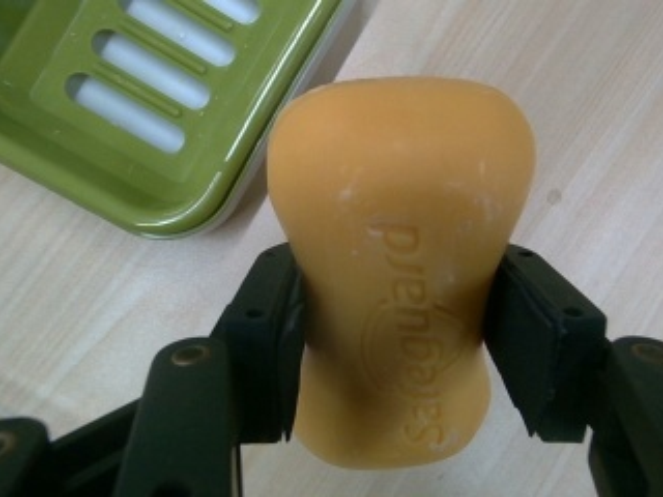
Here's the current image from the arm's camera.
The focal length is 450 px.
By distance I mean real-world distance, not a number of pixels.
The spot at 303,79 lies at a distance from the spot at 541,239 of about 11 cm.
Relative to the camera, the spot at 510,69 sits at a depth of 17 cm.
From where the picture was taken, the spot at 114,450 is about 6 cm away.
